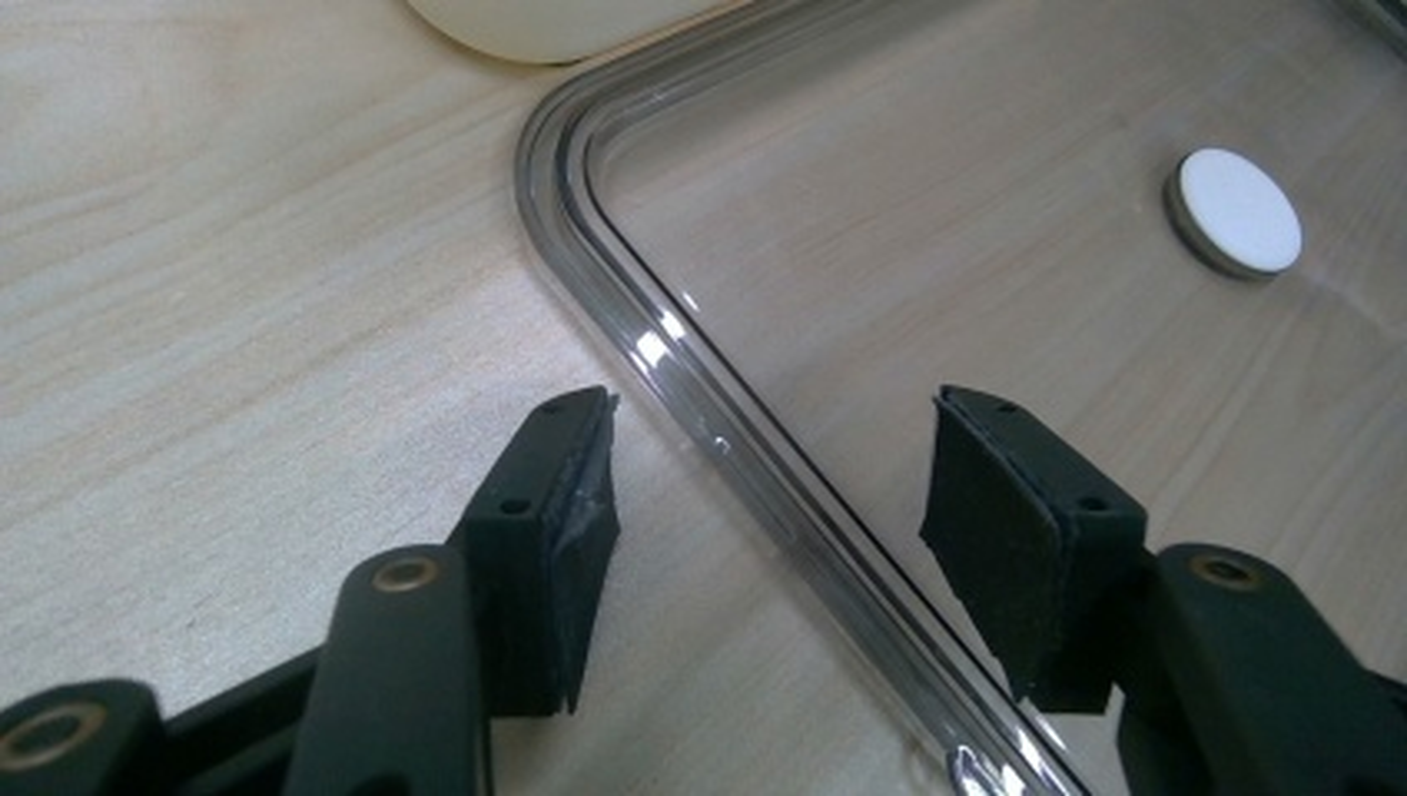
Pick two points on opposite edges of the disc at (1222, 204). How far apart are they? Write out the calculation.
Actual size ≈ 3.6 cm
Endpoints: (1180, 163), (1286, 268)
Apparent size = sqrt((1286 - 1180)^2 + (268 - 163)^2) = 149 px
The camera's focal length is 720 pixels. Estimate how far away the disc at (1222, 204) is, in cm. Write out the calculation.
Distance = focal length * actual size / apparent size = 720 * 3.6 / 149 = 17.4 cm
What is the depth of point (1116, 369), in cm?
15.4
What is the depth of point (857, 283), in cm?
14.2
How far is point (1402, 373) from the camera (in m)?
0.182
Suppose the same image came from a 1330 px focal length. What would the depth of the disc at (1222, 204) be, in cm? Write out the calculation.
Distance = focal length * actual size / apparent size = 1330 * 3.6 / 149 = 32.1 cm
